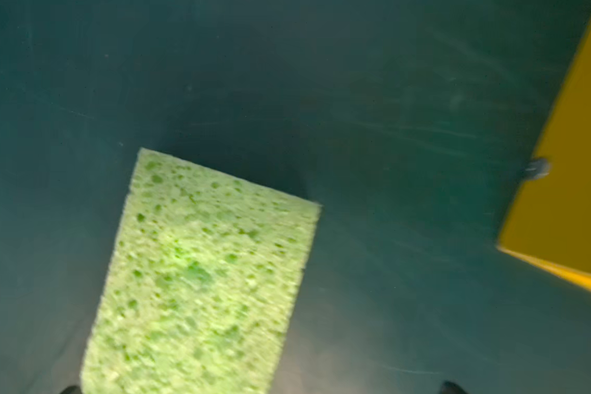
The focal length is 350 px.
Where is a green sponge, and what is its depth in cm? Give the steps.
Position in the image: (212, 246)
Opposite edges: (101, 302), (280, 351)
Size in pixels = sqrt((280 - 101)^2 + (351 - 302)^2) = 186 px
True size ≈ 7.1 cm
Depth = focal length * true size / size in pixels = 350 * 7.1 / 186 = 13.4 cm
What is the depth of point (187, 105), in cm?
14.6
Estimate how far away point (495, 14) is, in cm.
15.4
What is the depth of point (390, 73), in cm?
15.2
